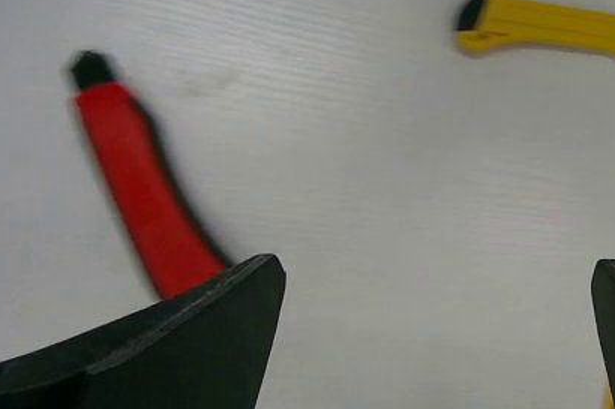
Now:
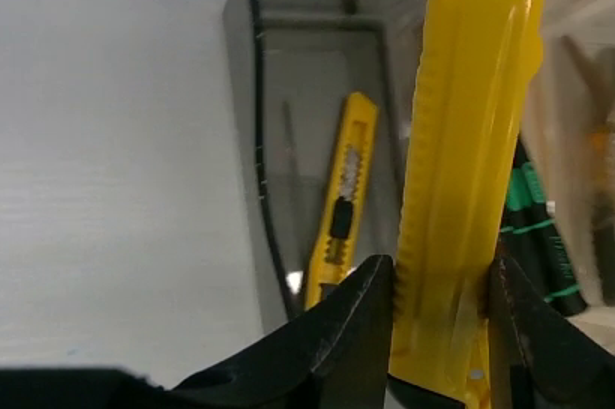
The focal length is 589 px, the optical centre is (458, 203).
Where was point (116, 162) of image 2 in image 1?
out of view
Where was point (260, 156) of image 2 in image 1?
out of view
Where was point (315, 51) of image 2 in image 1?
out of view
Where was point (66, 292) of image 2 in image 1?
out of view
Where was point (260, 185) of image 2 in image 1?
out of view
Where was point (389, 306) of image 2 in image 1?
on the gripper
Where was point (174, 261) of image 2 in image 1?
out of view
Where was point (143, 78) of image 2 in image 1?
out of view
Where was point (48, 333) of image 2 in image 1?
out of view
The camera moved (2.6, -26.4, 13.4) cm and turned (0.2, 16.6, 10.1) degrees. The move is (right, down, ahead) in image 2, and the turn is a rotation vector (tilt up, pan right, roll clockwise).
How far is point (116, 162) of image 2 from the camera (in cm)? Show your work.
Match in image 1: out of view, so can't triangulate
Estimated depth ≈ 20.7 cm
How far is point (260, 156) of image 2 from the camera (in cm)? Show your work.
Match in image 1: out of view, so can't triangulate
Estimated depth ≈ 23.1 cm
